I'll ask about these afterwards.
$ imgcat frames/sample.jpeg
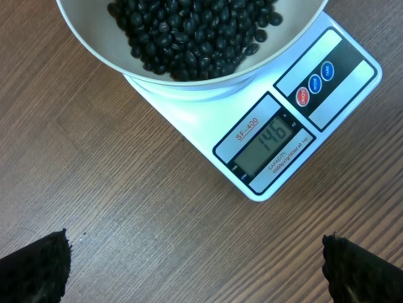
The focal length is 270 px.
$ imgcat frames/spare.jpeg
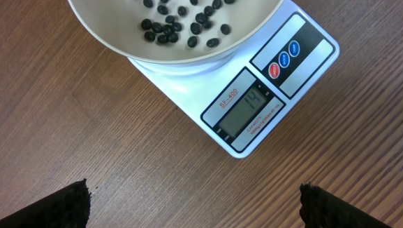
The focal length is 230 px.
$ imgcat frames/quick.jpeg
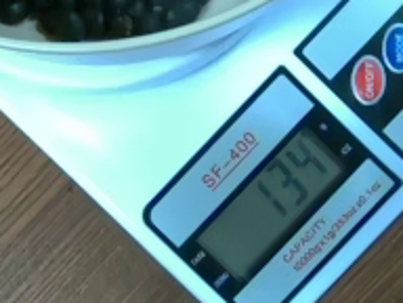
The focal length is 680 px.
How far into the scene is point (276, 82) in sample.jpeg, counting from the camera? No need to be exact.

22 cm

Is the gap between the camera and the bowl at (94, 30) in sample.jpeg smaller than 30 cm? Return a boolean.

true

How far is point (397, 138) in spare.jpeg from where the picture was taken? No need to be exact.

23 cm

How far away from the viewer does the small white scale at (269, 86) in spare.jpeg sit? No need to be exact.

22 cm

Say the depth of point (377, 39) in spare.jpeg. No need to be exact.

24 cm

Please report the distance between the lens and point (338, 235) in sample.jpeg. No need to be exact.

23 cm

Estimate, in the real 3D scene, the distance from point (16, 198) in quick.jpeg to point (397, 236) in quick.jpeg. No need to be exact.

14 cm

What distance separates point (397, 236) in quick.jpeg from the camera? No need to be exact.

25 cm

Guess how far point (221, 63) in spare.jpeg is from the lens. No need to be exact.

22 cm

